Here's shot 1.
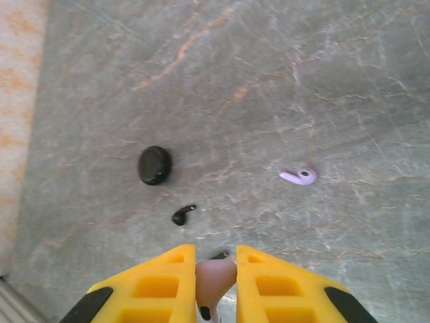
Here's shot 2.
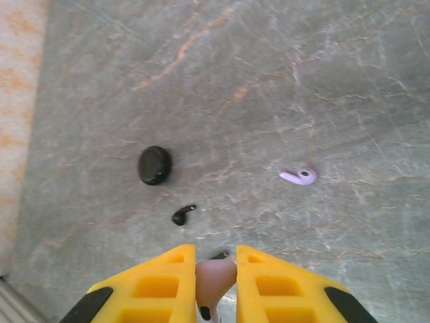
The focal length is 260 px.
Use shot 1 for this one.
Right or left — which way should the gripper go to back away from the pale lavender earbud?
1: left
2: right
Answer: 1
